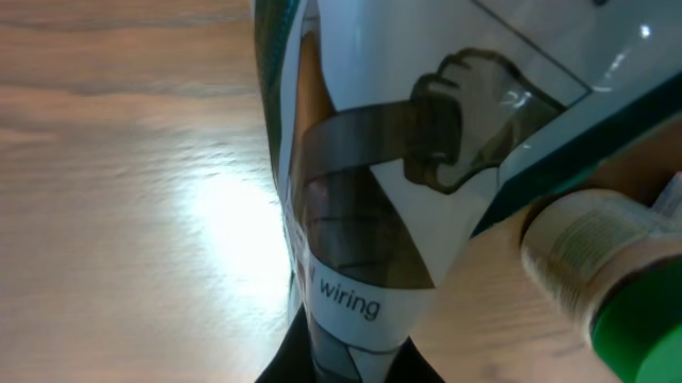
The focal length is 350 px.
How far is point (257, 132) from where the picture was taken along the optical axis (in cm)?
16.1

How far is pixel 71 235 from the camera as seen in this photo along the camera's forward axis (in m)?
0.178

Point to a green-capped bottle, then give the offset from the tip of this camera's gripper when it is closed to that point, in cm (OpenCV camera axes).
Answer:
(597,265), offset (11.1, -0.3, 5.1)

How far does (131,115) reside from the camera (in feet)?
0.504

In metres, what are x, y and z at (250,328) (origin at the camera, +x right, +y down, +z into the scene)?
(-0.054, 0.086, 0.215)

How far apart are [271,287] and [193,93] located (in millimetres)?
115

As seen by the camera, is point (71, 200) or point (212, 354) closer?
point (71, 200)

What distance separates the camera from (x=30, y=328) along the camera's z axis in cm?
20.2

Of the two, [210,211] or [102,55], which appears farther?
[210,211]

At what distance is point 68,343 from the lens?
0.210m

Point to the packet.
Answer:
[394, 160]

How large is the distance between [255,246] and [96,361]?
0.451ft

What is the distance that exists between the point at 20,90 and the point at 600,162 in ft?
0.918

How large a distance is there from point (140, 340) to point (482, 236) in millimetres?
217

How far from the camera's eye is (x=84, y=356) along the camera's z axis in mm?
216

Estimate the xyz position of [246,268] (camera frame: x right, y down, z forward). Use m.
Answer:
(-0.051, 0.044, 0.195)

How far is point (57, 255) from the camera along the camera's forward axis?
0.598 ft

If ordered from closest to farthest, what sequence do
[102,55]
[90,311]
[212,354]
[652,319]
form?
[652,319] → [102,55] → [90,311] → [212,354]

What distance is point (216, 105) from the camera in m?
0.154
